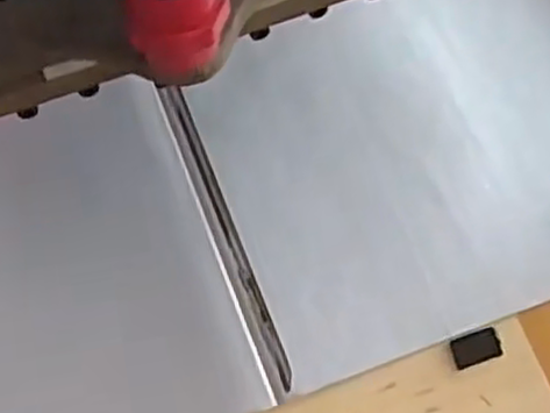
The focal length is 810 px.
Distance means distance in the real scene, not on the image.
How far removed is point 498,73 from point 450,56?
27mm

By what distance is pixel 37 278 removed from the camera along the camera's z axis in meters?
0.403

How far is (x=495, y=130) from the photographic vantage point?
0.434m

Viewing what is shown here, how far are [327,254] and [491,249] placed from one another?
80 millimetres

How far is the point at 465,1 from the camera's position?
45.7 cm

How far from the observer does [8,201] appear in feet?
1.319

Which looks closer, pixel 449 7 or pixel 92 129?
pixel 92 129

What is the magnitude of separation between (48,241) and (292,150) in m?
0.136

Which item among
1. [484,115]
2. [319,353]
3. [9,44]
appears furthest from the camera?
[484,115]

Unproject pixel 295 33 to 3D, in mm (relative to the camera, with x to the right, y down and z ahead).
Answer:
(12, -97, 450)

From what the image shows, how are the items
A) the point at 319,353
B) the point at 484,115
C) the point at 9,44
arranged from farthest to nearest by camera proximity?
the point at 484,115 → the point at 319,353 → the point at 9,44

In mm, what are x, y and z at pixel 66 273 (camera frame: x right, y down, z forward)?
(-106, 34, 406)

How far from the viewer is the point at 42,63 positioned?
320 millimetres

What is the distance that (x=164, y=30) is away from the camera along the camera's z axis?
280 mm

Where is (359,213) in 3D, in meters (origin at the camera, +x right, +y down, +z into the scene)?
(0.043, 0.003, 0.415)

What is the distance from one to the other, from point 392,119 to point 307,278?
0.100 m

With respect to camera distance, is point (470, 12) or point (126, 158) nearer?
point (126, 158)

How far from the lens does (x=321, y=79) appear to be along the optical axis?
1.449ft

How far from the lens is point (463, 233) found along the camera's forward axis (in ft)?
1.353

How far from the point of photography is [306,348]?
0.385m

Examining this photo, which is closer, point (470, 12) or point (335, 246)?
point (335, 246)

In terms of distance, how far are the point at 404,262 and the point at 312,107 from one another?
0.097m

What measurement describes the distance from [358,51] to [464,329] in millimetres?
158
